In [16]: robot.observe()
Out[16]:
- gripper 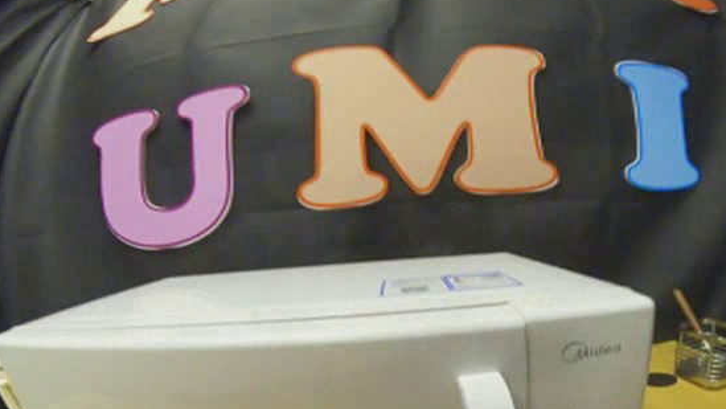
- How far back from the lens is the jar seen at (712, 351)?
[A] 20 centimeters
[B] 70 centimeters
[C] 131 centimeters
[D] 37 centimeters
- [D]
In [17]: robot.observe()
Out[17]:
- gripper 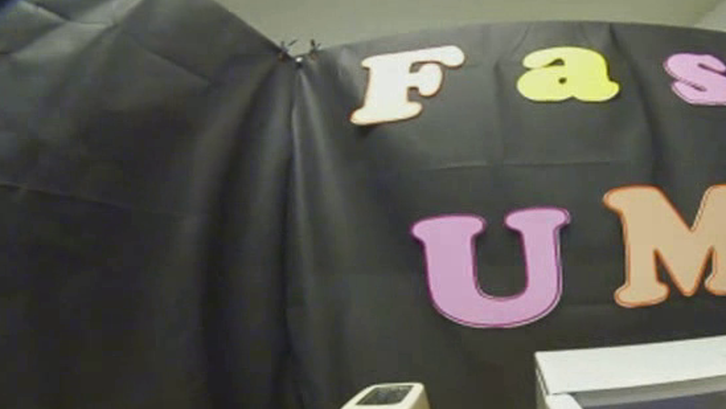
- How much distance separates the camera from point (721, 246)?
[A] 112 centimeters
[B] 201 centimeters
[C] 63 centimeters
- [C]
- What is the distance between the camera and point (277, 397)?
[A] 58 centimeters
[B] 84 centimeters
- [B]
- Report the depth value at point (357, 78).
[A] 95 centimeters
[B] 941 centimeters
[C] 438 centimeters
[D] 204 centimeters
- [A]
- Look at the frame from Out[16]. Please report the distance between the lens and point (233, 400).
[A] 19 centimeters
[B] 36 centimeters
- [A]
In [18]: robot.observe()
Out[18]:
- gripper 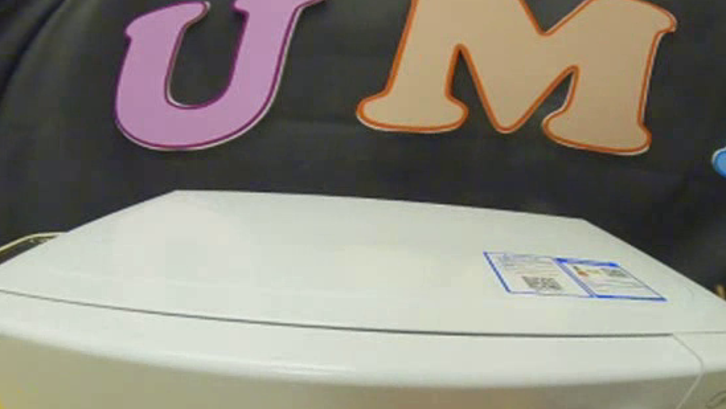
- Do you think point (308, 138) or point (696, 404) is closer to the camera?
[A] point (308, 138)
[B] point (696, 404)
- [B]
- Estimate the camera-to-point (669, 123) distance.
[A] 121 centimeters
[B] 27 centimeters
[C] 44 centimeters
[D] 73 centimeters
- [C]
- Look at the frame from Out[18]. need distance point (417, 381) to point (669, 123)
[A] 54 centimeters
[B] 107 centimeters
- [A]
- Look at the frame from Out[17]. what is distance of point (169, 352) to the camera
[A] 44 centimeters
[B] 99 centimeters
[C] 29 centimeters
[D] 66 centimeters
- [D]
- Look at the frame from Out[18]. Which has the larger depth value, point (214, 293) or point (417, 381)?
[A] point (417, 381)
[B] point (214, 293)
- [B]
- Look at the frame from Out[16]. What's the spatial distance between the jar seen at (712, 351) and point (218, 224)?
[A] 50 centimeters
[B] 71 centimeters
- [B]
